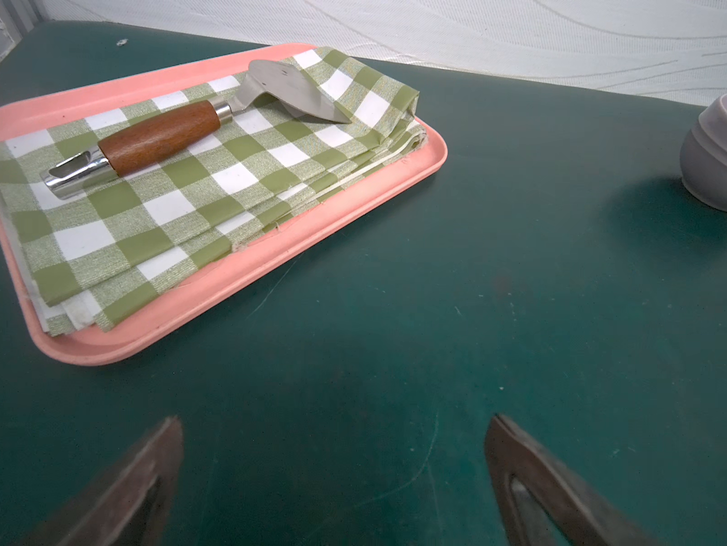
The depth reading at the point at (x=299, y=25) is 34 cm.
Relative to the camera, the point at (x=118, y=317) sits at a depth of 13 cm.
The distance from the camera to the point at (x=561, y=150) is 33 cm.
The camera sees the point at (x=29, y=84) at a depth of 22 cm.
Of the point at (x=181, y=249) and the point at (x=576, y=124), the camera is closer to the point at (x=181, y=249).
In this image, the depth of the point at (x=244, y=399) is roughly 14 cm.
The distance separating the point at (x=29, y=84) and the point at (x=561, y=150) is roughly 49 cm.
